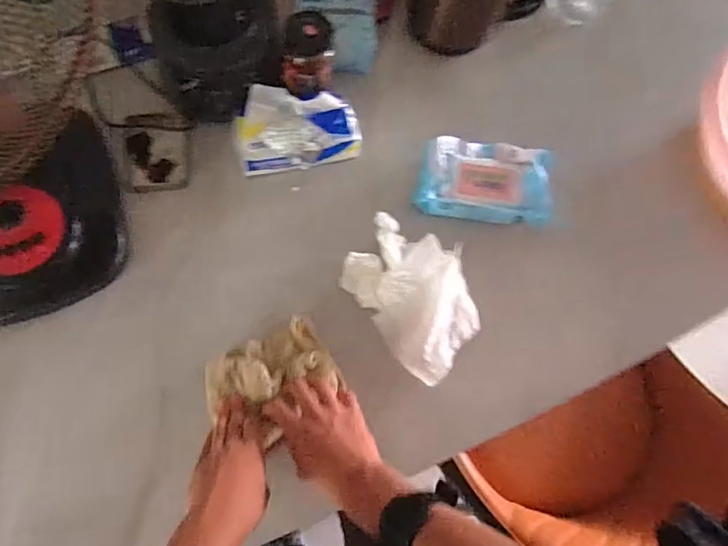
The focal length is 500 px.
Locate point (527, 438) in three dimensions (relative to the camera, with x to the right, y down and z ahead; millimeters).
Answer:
(314, 325, 1041)

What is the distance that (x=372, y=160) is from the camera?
743 mm

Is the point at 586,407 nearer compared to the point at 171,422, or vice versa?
the point at 171,422

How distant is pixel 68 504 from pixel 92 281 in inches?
10.38

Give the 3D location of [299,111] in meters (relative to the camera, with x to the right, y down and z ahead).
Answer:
(-0.087, -0.213, 0.647)

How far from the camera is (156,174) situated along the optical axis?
2.202 feet

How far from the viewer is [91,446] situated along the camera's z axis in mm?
573

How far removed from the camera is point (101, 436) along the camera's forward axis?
578mm

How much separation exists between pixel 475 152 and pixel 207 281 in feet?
1.357

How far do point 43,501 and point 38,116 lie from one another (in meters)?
0.434

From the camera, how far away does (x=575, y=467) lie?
998mm

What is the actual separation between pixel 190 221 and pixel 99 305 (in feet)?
0.527

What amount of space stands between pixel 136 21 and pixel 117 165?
10.57 inches

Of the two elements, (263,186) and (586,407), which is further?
(586,407)

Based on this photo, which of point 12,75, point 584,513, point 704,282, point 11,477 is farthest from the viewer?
point 584,513

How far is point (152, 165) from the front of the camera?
67.1 cm

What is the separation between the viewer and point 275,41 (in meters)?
0.660

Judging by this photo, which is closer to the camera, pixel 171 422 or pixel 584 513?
pixel 171 422

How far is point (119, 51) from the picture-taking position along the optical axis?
0.703 metres

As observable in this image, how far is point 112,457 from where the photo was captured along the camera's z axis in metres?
0.571

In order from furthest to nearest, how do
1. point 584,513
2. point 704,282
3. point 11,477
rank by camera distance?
point 584,513, point 704,282, point 11,477

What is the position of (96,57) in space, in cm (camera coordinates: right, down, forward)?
(-39.6, -32.0, 68.9)

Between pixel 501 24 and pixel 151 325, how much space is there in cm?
67.9
